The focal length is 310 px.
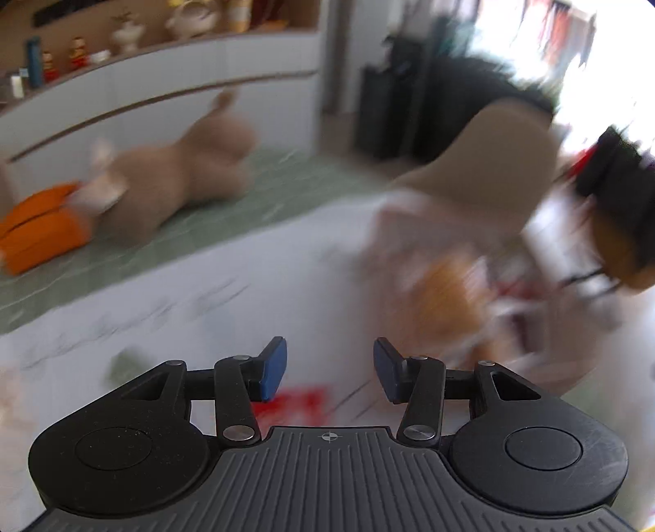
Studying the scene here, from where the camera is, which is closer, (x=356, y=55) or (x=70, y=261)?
(x=70, y=261)

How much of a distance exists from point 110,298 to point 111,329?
0.134 feet

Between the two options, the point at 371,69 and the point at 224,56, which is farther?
the point at 371,69

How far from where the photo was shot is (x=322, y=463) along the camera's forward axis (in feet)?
0.17

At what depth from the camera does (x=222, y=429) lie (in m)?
0.06

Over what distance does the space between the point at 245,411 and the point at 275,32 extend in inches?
50.45

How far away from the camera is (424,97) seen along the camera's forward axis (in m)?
1.94

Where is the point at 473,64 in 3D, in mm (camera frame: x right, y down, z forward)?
(952, -1333, 1480)

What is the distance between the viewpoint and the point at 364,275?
317mm

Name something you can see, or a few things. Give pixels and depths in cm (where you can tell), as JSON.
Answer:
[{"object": "box", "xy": [393, 229]}, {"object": "bun pack", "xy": [446, 295], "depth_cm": 22.4}, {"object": "brown plush toy", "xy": [184, 176], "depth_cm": 32.9}]

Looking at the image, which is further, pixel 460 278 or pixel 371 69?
pixel 371 69

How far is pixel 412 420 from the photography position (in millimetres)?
65

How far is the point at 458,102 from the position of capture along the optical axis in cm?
179.4

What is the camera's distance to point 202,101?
0.95 m

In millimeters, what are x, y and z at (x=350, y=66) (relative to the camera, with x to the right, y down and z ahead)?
(237, -2000, 2529)

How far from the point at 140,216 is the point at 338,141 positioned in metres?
2.33

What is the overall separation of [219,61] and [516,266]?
1136 millimetres

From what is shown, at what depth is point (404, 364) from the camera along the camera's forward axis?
0.325 ft
